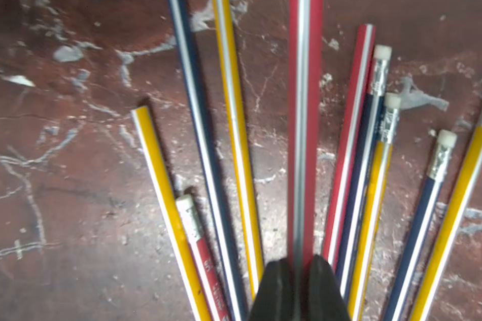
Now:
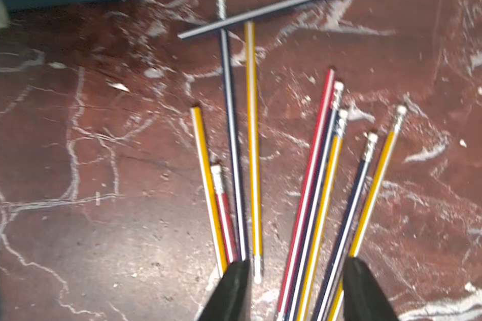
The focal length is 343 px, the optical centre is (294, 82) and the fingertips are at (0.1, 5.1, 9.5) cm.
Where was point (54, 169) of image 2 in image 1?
out of view
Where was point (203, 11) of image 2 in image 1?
out of view
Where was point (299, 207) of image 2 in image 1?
[324, 253]
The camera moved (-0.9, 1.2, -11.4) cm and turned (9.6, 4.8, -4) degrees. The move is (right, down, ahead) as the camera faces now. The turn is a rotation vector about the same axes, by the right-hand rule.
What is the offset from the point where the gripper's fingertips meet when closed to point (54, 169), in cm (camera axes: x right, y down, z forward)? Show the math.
Match in image 1: out of view, so can't triangulate
Estimated depth ≈ 25.7 cm
Right of the camera ≈ -18.1 cm
Down from the camera ≈ 6.1 cm
From the fingertips = (right, down, depth) - fingertips = (-18.1, 6.1, 25.7) - (0.1, 5.1, 9.5) = (-18.2, 1.0, 16.2) cm
Between the fingers? no
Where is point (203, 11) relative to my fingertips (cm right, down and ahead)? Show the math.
Match in image 1: out of view, so can't triangulate
Estimated depth ≈ 26.5 cm
Right of the camera ≈ -7.1 cm
Down from the camera ≈ -5.1 cm
From the fingertips = (right, down, depth) - fingertips = (-7.1, -5.1, 26.5) - (0.1, 5.1, 9.5) = (-7.2, -10.2, 17.0) cm
Between the fingers? no
